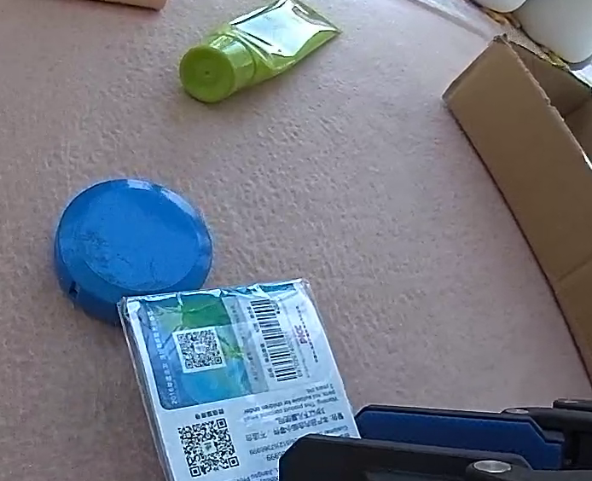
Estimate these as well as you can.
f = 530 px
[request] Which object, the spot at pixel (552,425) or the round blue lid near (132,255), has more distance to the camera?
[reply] round blue lid near (132,255)
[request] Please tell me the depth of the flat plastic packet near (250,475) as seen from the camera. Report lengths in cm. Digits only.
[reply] 12.0
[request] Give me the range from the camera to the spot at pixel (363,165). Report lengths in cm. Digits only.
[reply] 25.9
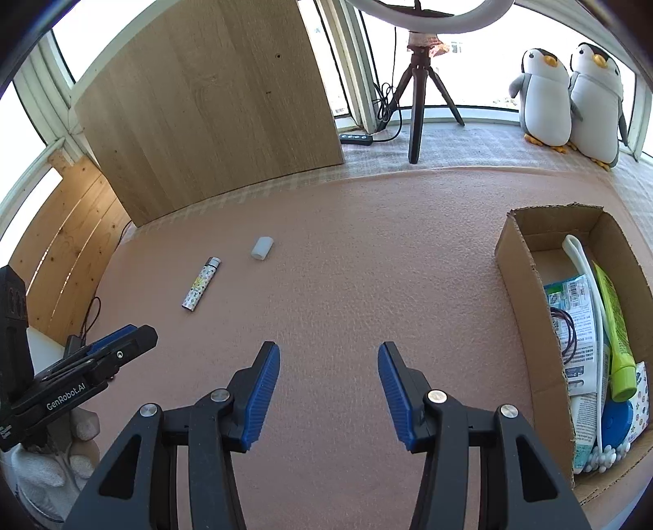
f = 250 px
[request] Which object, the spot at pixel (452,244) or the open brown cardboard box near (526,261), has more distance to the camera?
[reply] spot at pixel (452,244)
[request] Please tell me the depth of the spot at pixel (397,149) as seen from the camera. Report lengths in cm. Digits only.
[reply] 37.2
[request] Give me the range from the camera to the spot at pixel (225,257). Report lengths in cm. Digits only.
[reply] 33.4
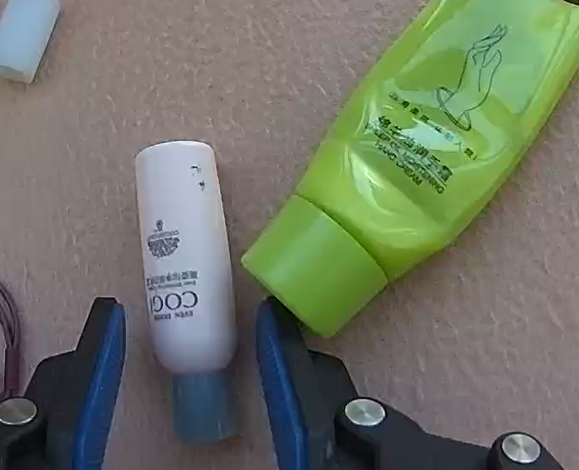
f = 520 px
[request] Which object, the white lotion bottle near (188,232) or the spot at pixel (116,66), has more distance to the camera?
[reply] spot at pixel (116,66)
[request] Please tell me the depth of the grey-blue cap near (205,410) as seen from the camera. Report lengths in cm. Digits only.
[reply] 11.6
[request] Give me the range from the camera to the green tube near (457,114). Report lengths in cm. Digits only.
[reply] 11.7
